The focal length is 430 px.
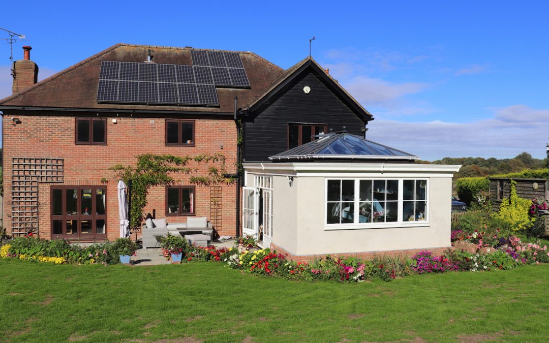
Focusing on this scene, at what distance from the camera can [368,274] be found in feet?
40.5

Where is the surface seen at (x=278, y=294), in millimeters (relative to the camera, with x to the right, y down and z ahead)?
(95, 3076, 10609)

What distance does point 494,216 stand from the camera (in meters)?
19.4

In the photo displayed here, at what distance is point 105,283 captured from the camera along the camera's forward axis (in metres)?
11.3

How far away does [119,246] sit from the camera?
45.2 feet

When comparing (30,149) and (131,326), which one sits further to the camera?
(30,149)

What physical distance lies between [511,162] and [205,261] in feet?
196

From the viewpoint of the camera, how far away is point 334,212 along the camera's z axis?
1313 cm

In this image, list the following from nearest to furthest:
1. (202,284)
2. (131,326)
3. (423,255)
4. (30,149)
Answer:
(131,326) → (202,284) → (423,255) → (30,149)

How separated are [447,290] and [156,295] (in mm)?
7500

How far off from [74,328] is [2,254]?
304 inches

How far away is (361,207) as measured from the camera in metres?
13.5

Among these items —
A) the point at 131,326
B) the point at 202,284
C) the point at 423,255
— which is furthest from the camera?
the point at 423,255

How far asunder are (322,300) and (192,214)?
9.53 m

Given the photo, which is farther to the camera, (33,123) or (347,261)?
(33,123)

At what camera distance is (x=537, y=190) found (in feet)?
68.1

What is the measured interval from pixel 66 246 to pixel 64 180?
14.4 feet

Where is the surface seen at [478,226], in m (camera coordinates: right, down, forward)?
(8.20, 2.23, 17.12)

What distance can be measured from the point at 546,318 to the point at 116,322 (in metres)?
9.00

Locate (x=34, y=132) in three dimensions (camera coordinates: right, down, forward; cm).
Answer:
(-956, -154, 1700)

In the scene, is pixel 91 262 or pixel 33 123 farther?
pixel 33 123

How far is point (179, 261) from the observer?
1400cm

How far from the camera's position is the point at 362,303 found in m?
10.0
